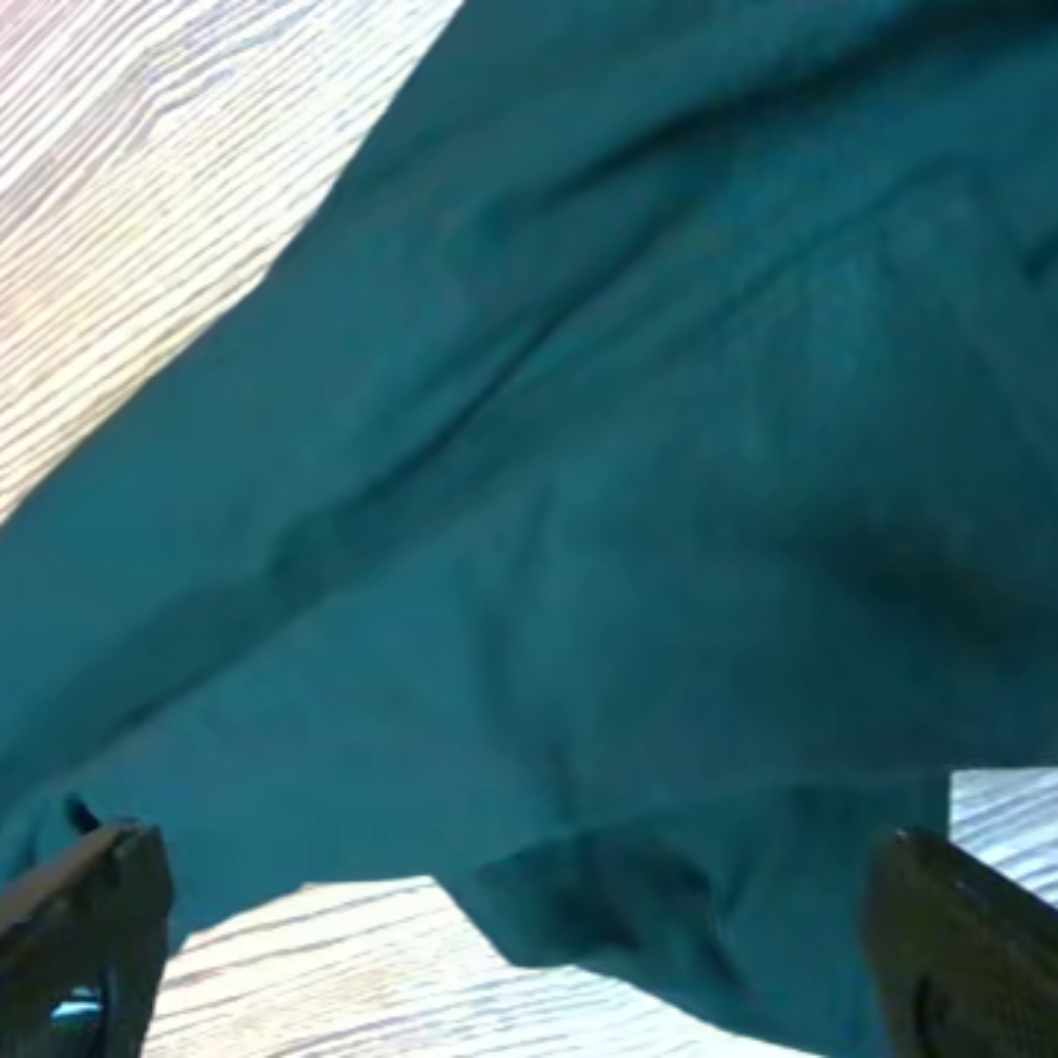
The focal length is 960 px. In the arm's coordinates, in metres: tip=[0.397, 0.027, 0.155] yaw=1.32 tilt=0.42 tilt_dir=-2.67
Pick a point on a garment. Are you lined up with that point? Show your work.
Garment: at (739, 471)
Where the gripper would land: (692, 592)
Gap right in the image ≈ 0.011 m
Gap up in the image ≈ 0.031 m
Image right, in the arm's axes = (cos(yaw), sin(yaw)) = (cos(1.32), sin(1.32)) = (0.248, 0.969)
Image up, in the arm's axes = (-sin(yaw), cos(yaw)) = (-0.969, 0.248)
Move = gap right × image right + gap up × image up = 0.011 × (0.248, 0.969) + 0.031 × (-0.969, 0.248) = (-0.027, 0.018) m
New position = tip + move = (0.397, 0.027) + (-0.027, 0.018) = (0.370, 0.045) m
Distance to move = √((-0.027)² + 0.018²) = 0.032 m
Lined up (within 0.02 m)? 0.032 ≥ 0.02, so no
